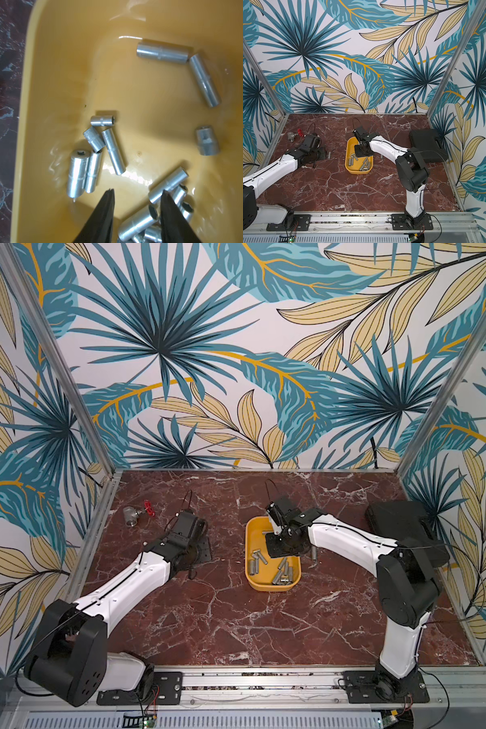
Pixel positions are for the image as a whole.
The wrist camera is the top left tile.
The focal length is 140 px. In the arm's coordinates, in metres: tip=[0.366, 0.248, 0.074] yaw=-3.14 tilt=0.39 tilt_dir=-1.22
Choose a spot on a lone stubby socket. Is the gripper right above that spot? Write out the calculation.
Lone stubby socket: pixel (207, 139)
Going straight down, the gripper lands at: (143, 163)
Error right in the picture ≈ 0.058 m
Error up in the picture ≈ 0.032 m
Picture right, in the arm's axes = (cos(yaw), sin(yaw)) = (cos(-3.14), sin(-3.14)) = (-1.000, -0.002)
Picture up, in the arm's axes = (-sin(yaw), cos(yaw)) = (0.002, -1.000)
Move = error right × picture right + error up × picture up = 0.058 × (-1.000, -0.002) + 0.032 × (0.002, -1.000) = (-0.058, -0.032) m
Target = tip + move = (0.366, 0.248) + (-0.058, -0.032) = (0.308, 0.216) m
Length of the move = √((-0.058)² + (-0.032)²) = 0.066 m
Lined up (within 0.02 m)? 0.066 ≥ 0.02, so no
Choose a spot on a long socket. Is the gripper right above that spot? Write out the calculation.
Long socket: pixel (168, 185)
Going straight down, the gripper lands at: (143, 163)
Error right in the picture ≈ 0.027 m
Error up in the picture ≈ -0.016 m
Picture right, in the arm's axes = (cos(yaw), sin(yaw)) = (cos(-3.14), sin(-3.14)) = (-1.000, -0.002)
Picture up, in the arm's axes = (-sin(yaw), cos(yaw)) = (0.002, -1.000)
Move = error right × picture right + error up × picture up = 0.027 × (-1.000, -0.002) + (-0.016) × (0.002, -1.000) = (-0.027, 0.016) m
Target = tip + move = (0.366, 0.248) + (-0.027, 0.016) = (0.339, 0.264) m
Length of the move = √((-0.027)² + 0.016²) = 0.031 m
Lined up (within 0.02 m)? 0.031 ≥ 0.02, so no
